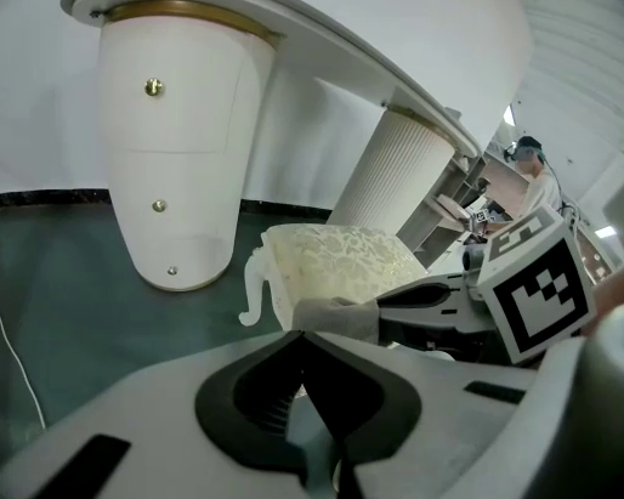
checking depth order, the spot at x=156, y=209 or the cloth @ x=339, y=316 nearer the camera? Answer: The cloth @ x=339, y=316
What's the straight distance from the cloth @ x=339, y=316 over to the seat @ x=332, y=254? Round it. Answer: About 14 cm
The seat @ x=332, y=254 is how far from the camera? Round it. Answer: About 30 cm
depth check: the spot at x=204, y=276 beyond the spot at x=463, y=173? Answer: Nope
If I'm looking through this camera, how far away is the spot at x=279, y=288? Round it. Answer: About 27 cm
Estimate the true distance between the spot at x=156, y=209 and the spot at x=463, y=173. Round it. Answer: About 198 cm
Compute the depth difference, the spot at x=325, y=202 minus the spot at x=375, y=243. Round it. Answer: About 76 cm
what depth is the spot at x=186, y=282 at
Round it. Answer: About 51 cm
